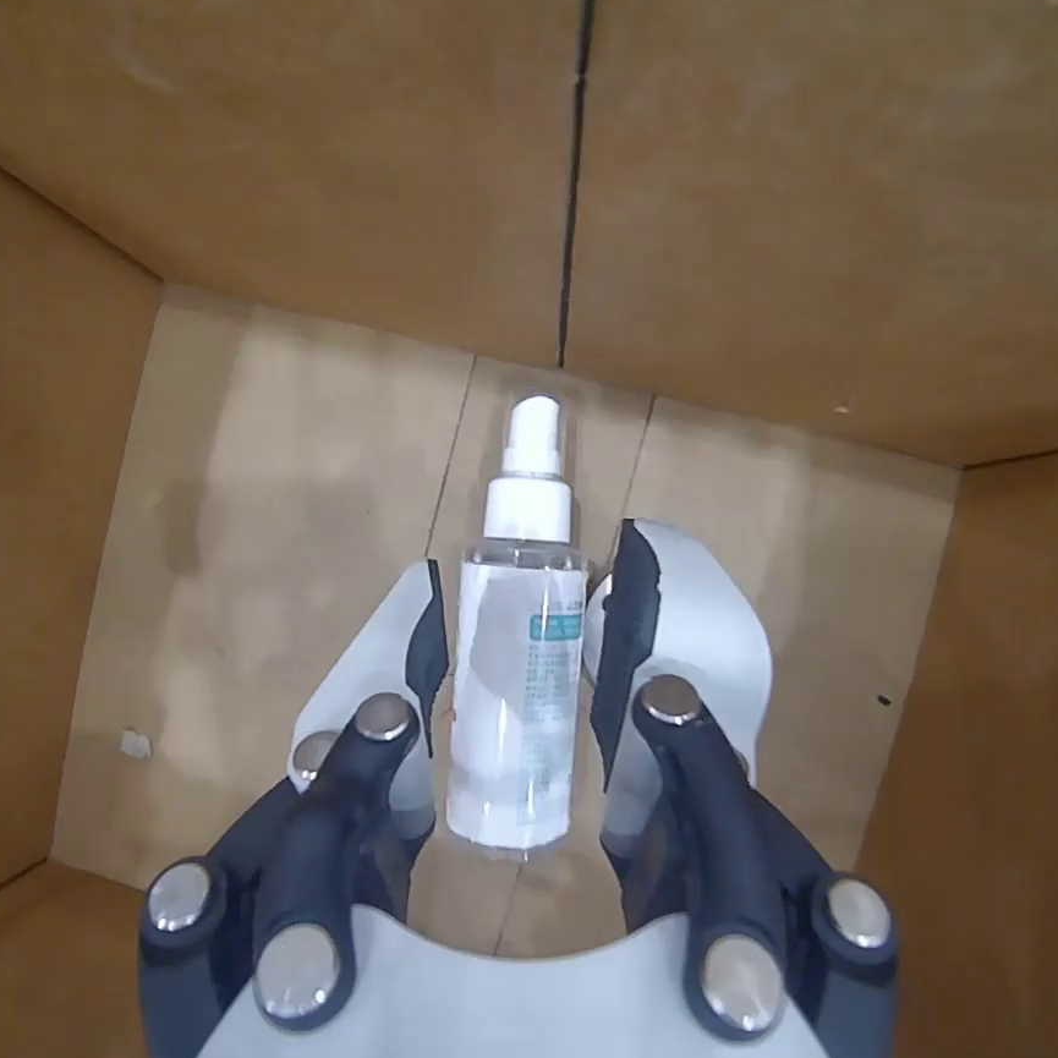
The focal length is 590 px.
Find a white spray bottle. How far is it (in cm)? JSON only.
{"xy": [525, 580], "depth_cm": 15.5}
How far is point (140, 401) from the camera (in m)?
0.205
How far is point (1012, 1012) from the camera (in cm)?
12.2
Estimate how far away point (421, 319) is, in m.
0.179
